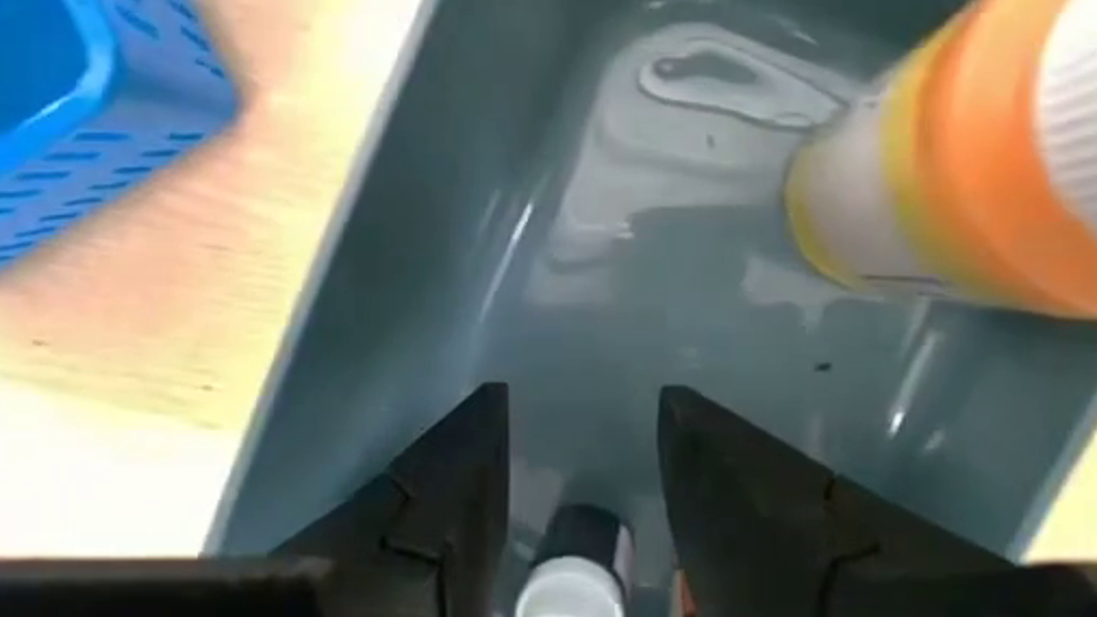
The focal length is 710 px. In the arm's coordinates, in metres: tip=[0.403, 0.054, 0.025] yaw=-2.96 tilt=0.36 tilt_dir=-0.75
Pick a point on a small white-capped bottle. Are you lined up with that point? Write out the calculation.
Small white-capped bottle: at (572, 602)
Where the gripper would land: (615, 379)
Error right in the image ~ -0.003 m
Error up in the image ~ -0.029 m
Image right, in the arm's axes = (cos(yaw), sin(yaw)) = (cos(-2.96), sin(-2.96)) = (-0.984, -0.181)
Image up, in the arm's axes = (-sin(yaw), cos(yaw)) = (0.181, -0.984)
Move = error right * image right + error up * image up = -0.003 * (-0.984, -0.181) + (-0.029) * (0.181, -0.984) = (-0.002, 0.029) m
Target = tip + move = (0.403, 0.054) + (-0.002, 0.029) = (0.401, 0.083) m
Distance to move = sqrt((-0.002)**2 + 0.029**2) = 0.029 m
Lined up (within 0.02 m)? 0.029 >= 0.02, so no
